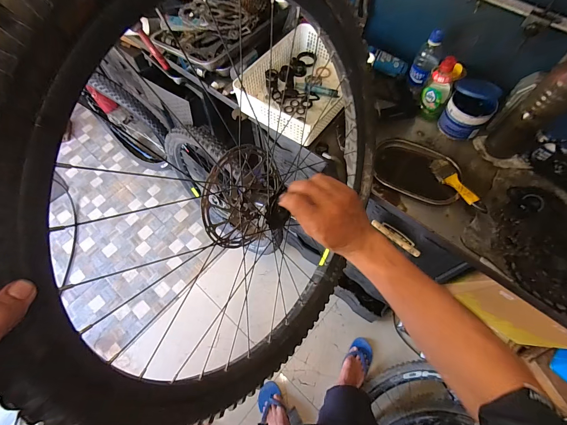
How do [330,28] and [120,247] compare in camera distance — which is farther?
[120,247]

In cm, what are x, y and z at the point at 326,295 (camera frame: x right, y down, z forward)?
(9.8, 19.0, 65.5)

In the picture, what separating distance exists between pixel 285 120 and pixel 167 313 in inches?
46.71

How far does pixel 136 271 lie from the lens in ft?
4.849

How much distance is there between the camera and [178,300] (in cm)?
145.0

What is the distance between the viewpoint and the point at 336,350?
127.7cm

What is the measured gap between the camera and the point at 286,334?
22.68 inches

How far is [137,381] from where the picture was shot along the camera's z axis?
334 mm

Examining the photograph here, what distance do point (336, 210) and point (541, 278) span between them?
51.2 cm

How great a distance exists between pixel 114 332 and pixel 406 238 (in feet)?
4.530

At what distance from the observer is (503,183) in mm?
690

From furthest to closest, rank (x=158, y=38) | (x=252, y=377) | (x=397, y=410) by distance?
(x=397, y=410), (x=158, y=38), (x=252, y=377)

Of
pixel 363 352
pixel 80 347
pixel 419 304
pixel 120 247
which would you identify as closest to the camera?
pixel 80 347

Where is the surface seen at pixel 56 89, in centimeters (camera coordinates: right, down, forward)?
(-16.3, -8.9, 20.5)

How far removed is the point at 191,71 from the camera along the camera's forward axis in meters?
0.898

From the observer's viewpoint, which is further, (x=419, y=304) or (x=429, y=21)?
(x=429, y=21)

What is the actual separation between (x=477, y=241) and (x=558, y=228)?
178 millimetres

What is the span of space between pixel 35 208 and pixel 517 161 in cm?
91.9

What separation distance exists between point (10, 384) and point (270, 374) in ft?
1.338

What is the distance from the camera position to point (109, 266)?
1.521 m

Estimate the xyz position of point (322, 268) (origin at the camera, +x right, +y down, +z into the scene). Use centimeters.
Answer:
(9.1, 13.1, 66.2)

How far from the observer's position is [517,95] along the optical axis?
2.109 ft

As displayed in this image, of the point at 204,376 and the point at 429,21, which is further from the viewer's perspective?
the point at 429,21
